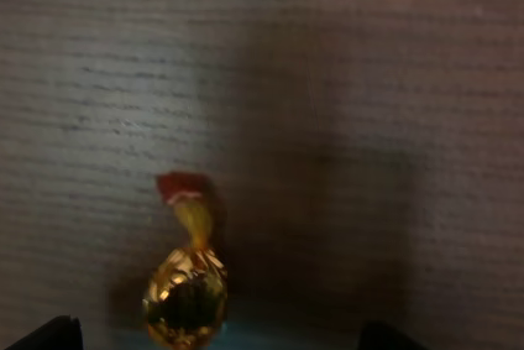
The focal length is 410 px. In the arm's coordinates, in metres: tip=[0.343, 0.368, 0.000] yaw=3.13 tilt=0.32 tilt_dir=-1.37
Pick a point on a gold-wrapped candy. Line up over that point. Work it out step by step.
Gold-wrapped candy: at (187, 298)
Spot straight below the gripper: (226, 321)
Gap right in the image: about -0.009 m
Gap up in the image: about 0.007 m
Image right, in the arm's axes = (cos(yaw), sin(yaw)) = (cos(3.13), sin(3.13)) = (-1.000, 0.012)
Image up, in the arm's axes = (-sin(yaw), cos(yaw)) = (-0.012, -1.000)
Move = gap right * image right + gap up * image up = -0.009 * (-1.000, 0.012) + 0.007 * (-0.012, -1.000) = (0.009, -0.007) m
New position = tip + move = (0.343, 0.368) + (0.009, -0.007) = (0.352, 0.361) m
Length of the move = sqrt(0.009^2 + (-0.007)^2) = 0.011 m
Already lined up (within 0.02 m)? 0.011 < 0.02, so yes
